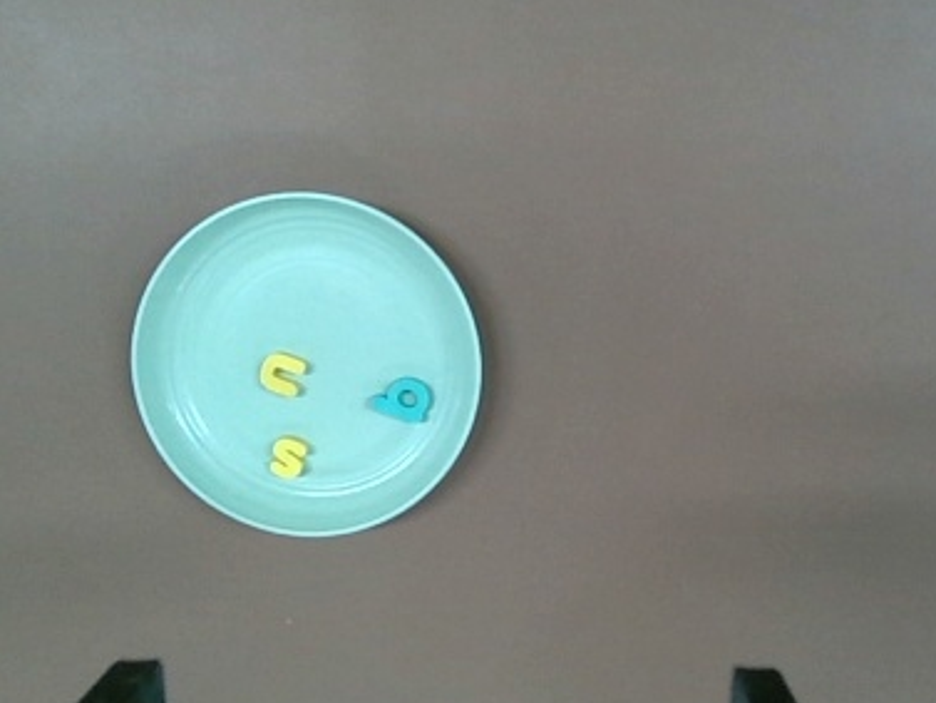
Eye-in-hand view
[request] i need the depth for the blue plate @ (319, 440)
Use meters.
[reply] 0.572
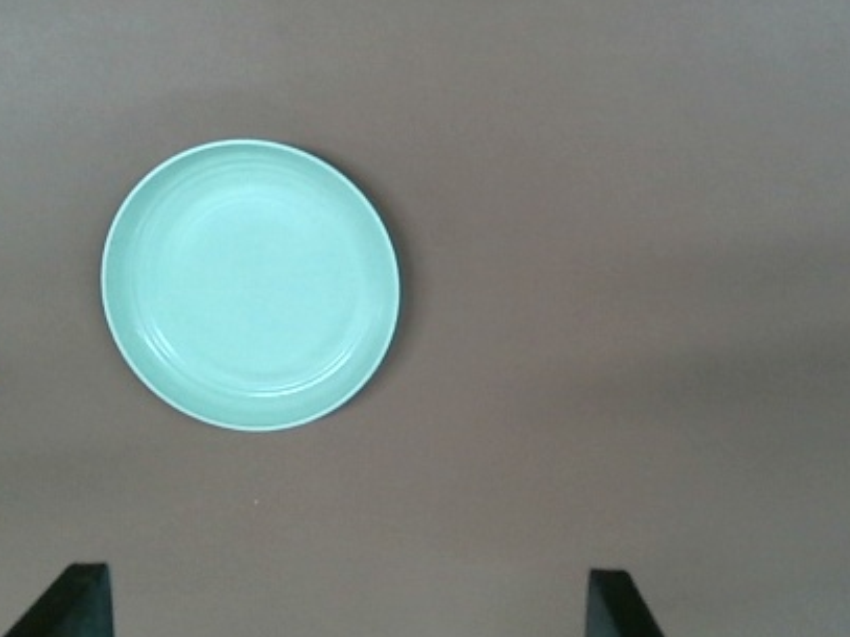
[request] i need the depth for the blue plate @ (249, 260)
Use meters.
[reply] 0.554
